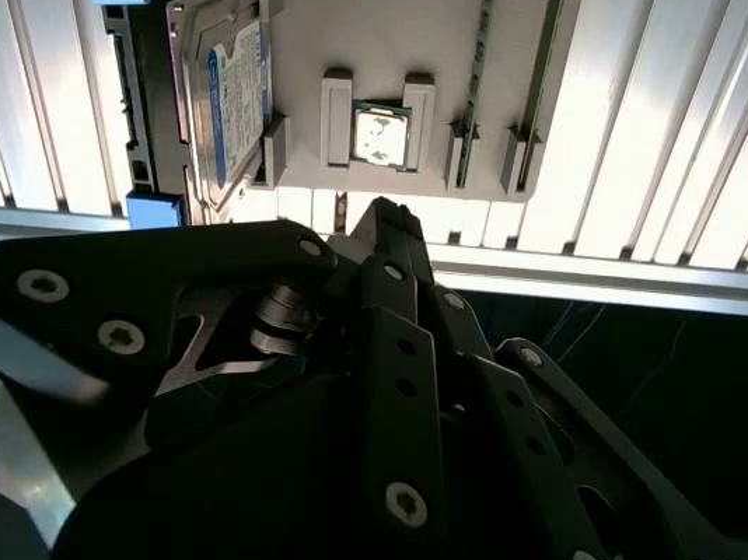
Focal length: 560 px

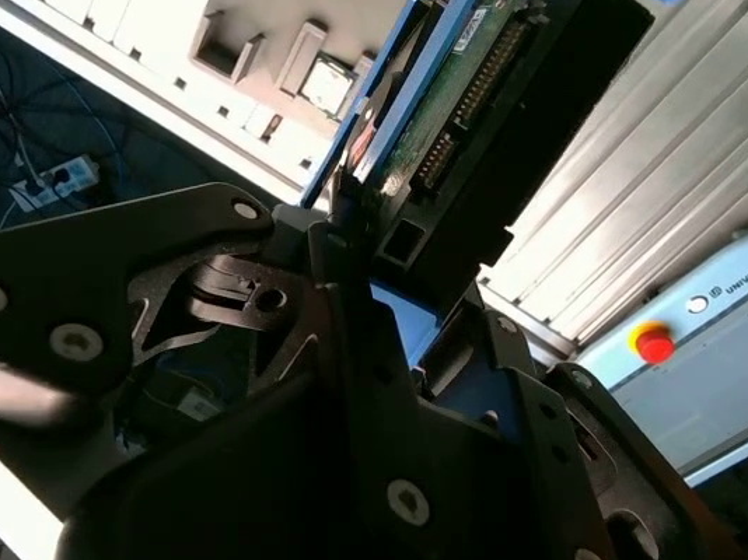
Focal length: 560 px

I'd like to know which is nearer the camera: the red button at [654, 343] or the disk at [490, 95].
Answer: the disk
